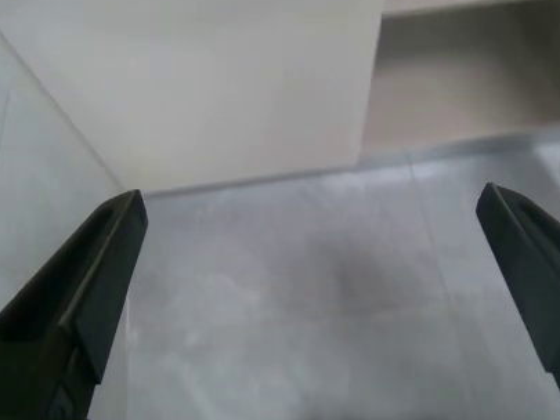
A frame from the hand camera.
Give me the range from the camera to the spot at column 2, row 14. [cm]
About 42.6 centimetres from the camera.
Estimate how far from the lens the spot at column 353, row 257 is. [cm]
Its depth is about 77.7 centimetres.
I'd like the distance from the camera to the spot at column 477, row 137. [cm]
Estimated at 73.6 centimetres.
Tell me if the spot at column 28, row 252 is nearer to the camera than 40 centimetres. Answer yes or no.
No.
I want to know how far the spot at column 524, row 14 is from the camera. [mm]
It's 824 millimetres away.
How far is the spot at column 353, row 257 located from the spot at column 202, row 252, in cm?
Around 26.3 centimetres.
